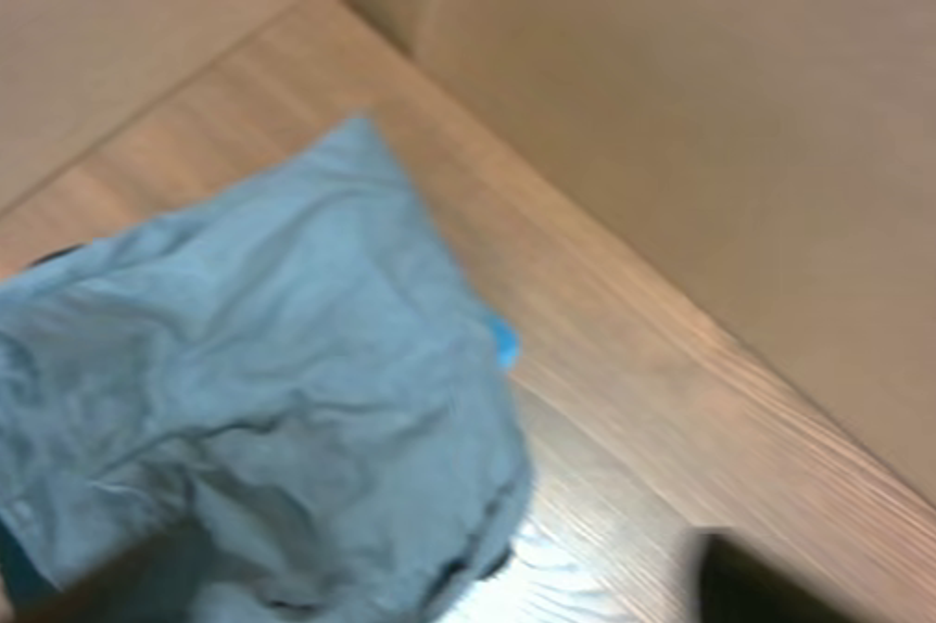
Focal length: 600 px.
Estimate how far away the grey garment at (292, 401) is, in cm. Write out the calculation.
Real span ≈ 27.1 cm
Edges: (34, 568), (469, 288)
Span in the image = √((469 − 34)² + (568 − 288)²) = 517 px
Distance = focal length × real span / span in the image = 600 × 27.1 / 517 = 31.5 cm
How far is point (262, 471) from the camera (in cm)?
31.4
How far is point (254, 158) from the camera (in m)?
0.515
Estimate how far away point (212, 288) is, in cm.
29.5
